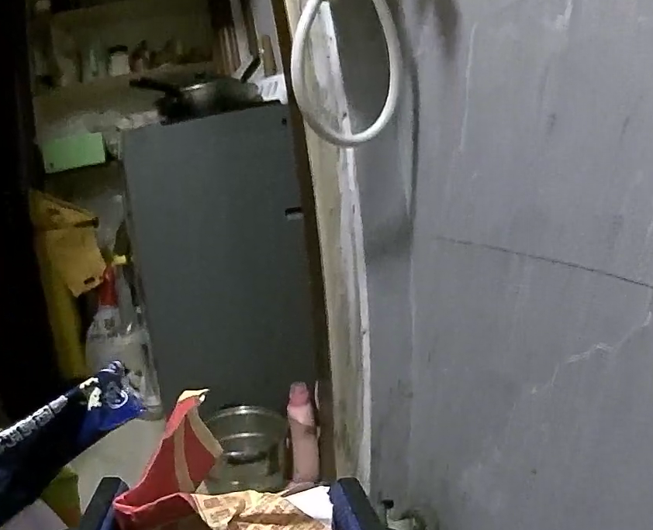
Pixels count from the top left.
### am i right that the metal pot at pixel (247, 438) is further from camera than the open doorway at pixel (104, 159)
(Y/N)
N.

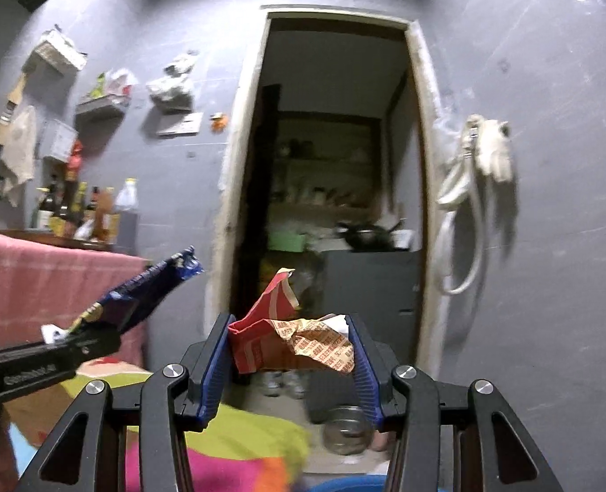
### am i right that the metal bowl at pixel (344, 434) is further from camera than the open doorway at pixel (333, 200)
(Y/N)
N.

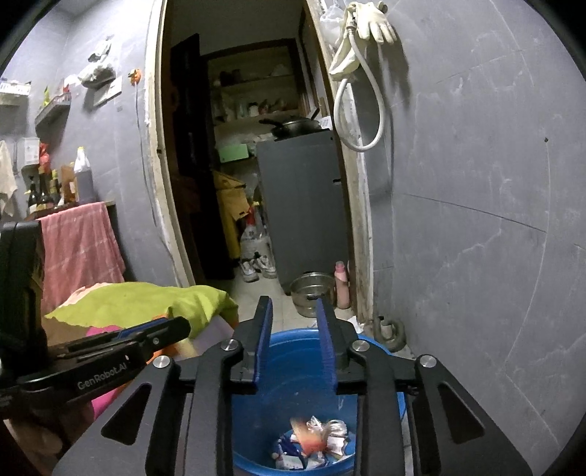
### am i right that point (281, 419) is further from camera than point (416, 181)
(Y/N)
N.

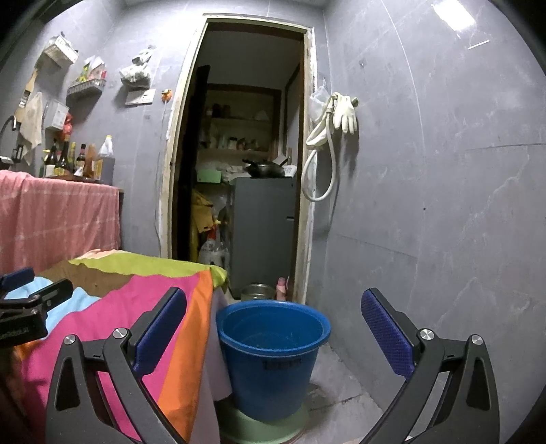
### am i right that point (160, 68) is further from camera than the blue bucket at pixel (273, 355)
(Y/N)
Y.

